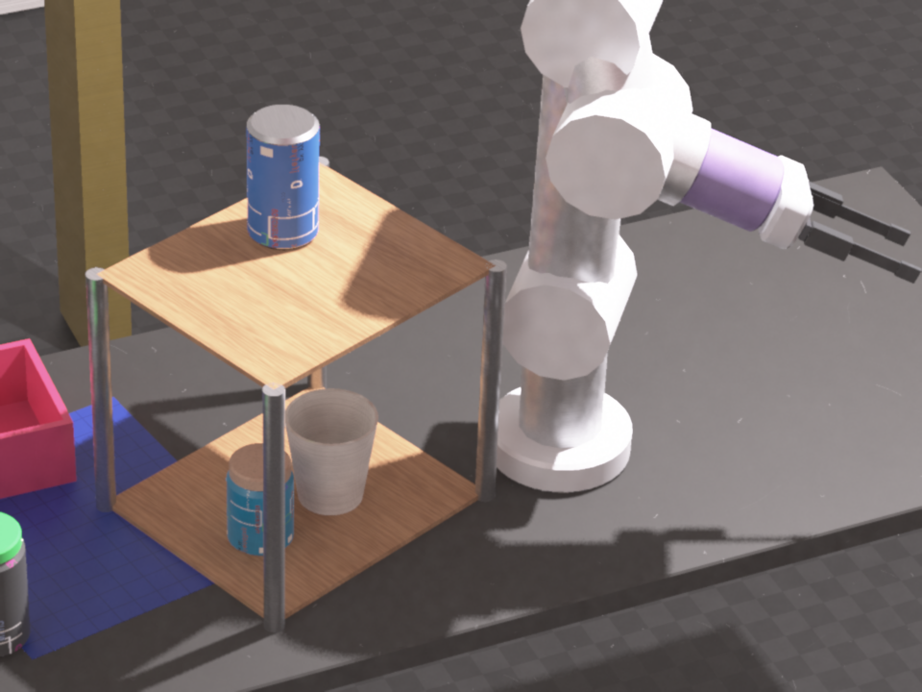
the jar seen at (252, 500) ↔ the cup seen at (330, 448) distance: 0.09 meters
line length the point at (537, 358) to the can seen at (282, 177): 0.32 meters
camera-to-can seen at (282, 177) distance: 2.83 meters
3D distance between the point at (851, 85) and the point at (483, 371): 2.43 meters
spatial distance the point at (689, 345) to the point at (324, 299): 0.56 meters
the jar seen at (252, 500) observed depth: 2.89 meters
depth of the cup seen at (330, 448): 2.93 meters
